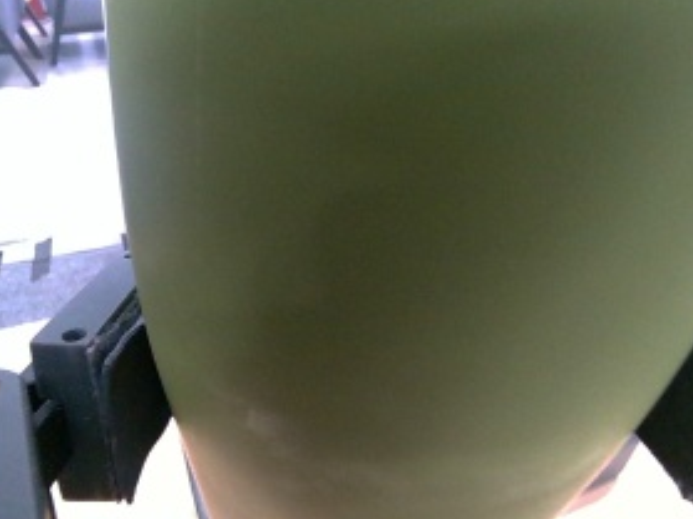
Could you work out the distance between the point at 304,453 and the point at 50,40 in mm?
Best guess: 3793 millimeters.
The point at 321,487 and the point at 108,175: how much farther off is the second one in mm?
The point at 108,175 sits 1951 millimeters further back.
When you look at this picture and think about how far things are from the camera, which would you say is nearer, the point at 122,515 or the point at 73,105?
The nearer one is the point at 122,515.
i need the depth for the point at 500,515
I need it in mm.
Approximately 72 millimeters.
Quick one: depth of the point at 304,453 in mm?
About 65 millimeters from the camera.
